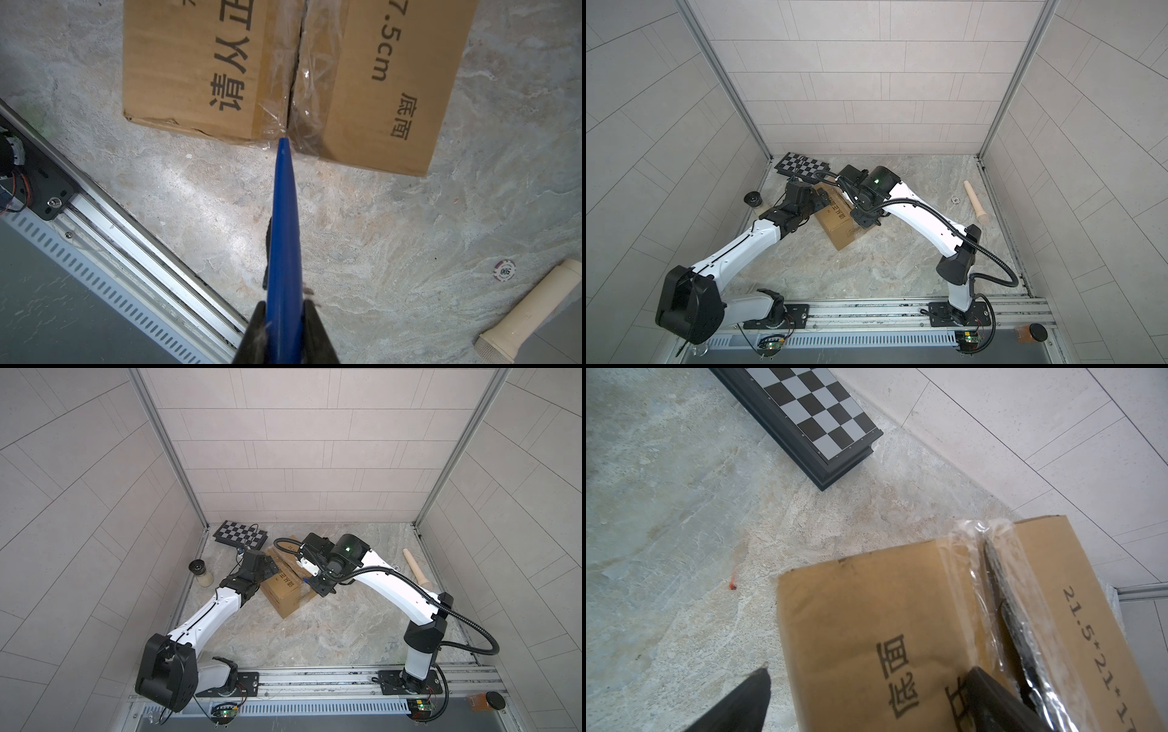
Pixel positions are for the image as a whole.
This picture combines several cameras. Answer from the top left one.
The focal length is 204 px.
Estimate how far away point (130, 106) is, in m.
0.130
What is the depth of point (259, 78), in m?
0.129
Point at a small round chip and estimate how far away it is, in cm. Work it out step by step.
Position in the image: (505, 270)
Endpoints: (496, 278), (512, 261)
Apparent size = √((512 - 496)² + (278 - 261)²) = 23 px
Real size ≈ 4.2 cm
Depth = focal length × real size / apparent size = 204 × 4.2 / 23 = 37.3 cm
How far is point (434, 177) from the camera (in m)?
0.339
